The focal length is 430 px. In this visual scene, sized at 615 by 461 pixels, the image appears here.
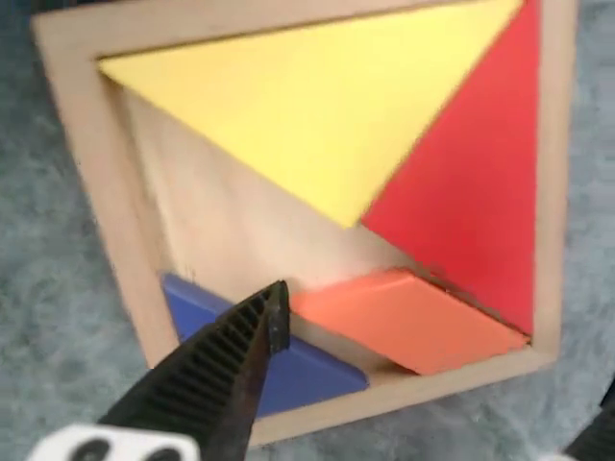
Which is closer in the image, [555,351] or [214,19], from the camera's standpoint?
[214,19]

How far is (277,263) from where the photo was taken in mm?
120

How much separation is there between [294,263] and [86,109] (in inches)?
2.43

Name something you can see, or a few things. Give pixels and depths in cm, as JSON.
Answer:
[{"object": "large red triangle", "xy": [471, 202], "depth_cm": 11.7}, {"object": "large yellow triangle", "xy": [318, 107], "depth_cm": 10.2}, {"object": "dark blue triangle", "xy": [307, 375], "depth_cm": 12.5}, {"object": "orange parallelogram", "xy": [413, 327], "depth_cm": 12.4}]

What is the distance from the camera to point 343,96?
102 mm

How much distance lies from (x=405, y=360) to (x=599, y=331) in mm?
77

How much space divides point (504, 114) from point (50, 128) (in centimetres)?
11.0

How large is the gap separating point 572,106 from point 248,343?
11.0 cm

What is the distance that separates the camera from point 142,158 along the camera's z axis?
0.105m

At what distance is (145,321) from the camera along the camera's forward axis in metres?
0.111

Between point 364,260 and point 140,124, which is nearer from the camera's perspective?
point 140,124

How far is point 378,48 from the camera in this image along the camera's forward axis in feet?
0.329

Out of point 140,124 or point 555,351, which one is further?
point 555,351

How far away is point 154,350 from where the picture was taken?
0.373 ft

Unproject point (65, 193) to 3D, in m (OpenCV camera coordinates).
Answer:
(-0.062, -0.009, 0.107)

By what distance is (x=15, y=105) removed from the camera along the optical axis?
99 millimetres

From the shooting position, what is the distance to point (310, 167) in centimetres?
10.6

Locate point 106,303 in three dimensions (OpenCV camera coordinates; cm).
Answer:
(-5.7, 2.0, 11.7)
